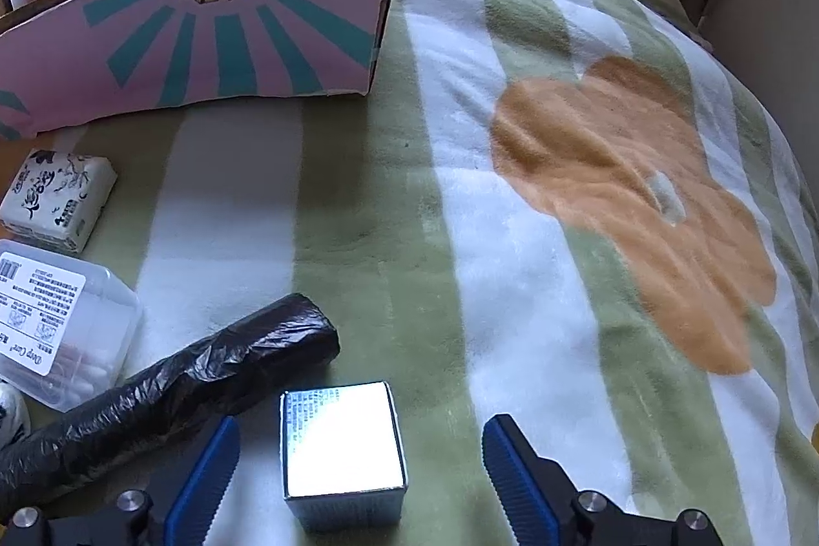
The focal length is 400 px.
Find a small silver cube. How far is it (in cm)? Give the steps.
Location: (344, 472)
Opposite edges: (282, 464), (402, 451)
Size in the image = √((402 − 282)² + (464 − 451)²) = 121 px
Physical size ≈ 3.4 cm
Distance = focal length × physical size / size in the image = 400 × 3.4 / 121 = 11.2 cm
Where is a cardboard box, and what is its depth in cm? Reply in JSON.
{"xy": [82, 37], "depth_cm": 12.7}
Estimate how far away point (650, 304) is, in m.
0.167
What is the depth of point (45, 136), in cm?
18.0
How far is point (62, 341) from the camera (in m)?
0.113
